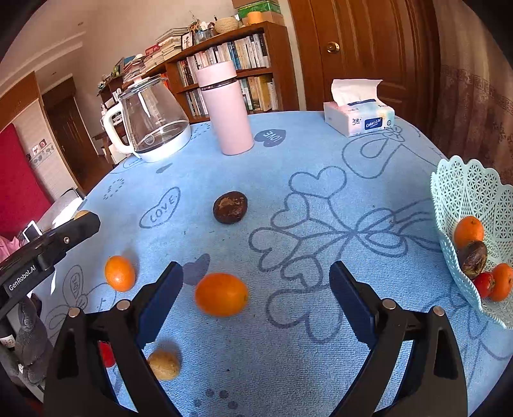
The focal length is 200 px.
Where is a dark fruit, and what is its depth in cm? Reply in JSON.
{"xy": [230, 207], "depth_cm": 20.7}
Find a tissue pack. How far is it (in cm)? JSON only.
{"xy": [365, 114], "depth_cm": 28.3}
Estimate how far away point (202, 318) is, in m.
0.145
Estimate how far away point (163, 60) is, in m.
0.982
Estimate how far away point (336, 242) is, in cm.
17.2
